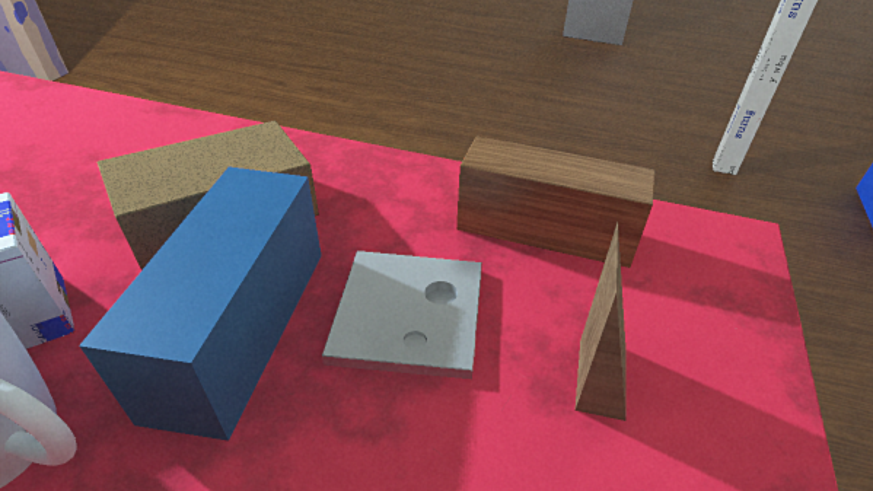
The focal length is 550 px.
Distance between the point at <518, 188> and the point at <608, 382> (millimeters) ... 142 millimeters
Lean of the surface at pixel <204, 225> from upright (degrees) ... 90 degrees
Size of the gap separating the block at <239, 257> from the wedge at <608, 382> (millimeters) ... 166 millimeters
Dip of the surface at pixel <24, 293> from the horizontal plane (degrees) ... 90 degrees
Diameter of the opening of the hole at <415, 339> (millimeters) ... 13 millimeters
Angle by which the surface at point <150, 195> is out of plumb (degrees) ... 90 degrees
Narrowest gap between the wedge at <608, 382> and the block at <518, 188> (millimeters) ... 72 millimeters
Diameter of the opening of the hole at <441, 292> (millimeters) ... 20 millimeters
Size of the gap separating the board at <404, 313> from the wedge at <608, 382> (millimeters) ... 56 millimeters
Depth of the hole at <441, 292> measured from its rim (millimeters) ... 7 millimeters
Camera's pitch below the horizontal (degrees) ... 41 degrees
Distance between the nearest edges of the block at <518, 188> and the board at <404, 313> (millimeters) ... 35 millimeters
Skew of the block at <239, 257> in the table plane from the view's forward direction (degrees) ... 9 degrees
